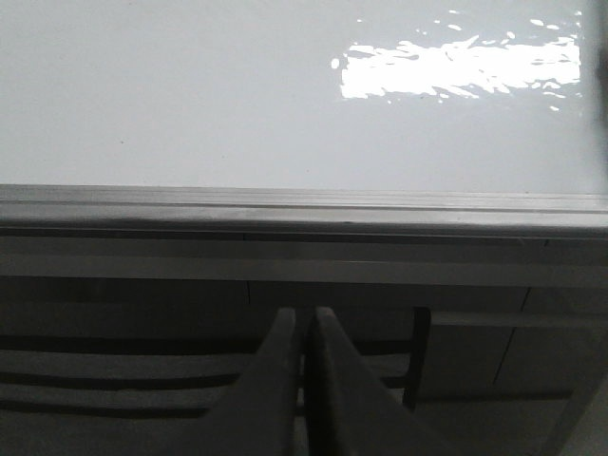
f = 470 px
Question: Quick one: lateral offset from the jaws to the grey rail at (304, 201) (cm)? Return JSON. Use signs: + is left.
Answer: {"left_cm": -0.2}

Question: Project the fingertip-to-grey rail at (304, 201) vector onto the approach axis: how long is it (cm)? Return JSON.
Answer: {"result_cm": 12.6}

